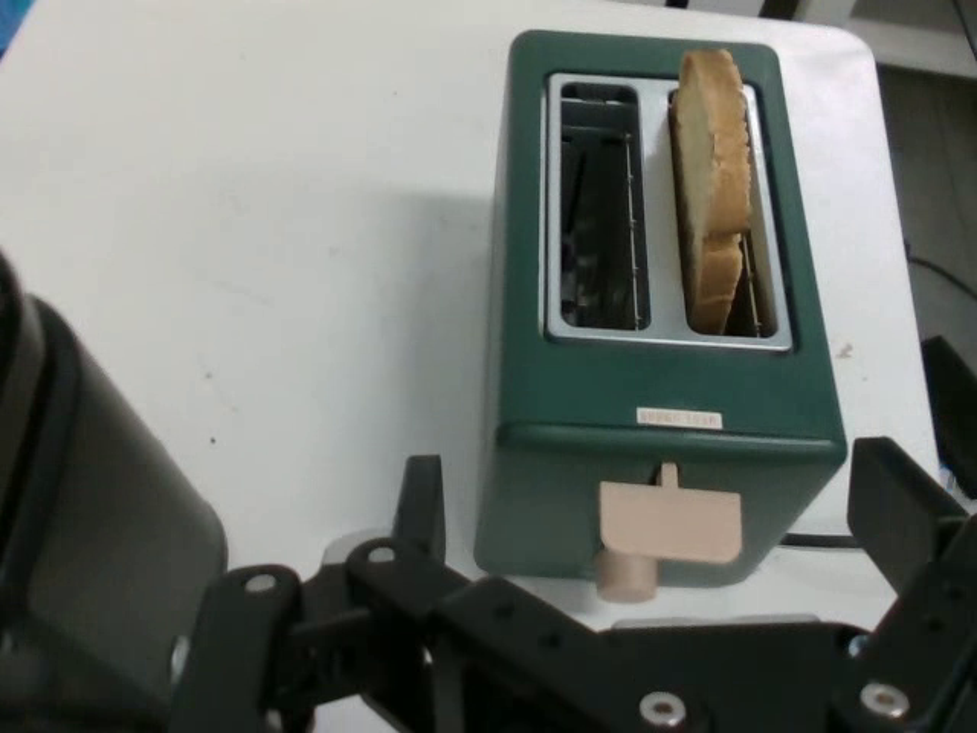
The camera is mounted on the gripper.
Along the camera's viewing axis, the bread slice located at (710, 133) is 34 centimetres out.
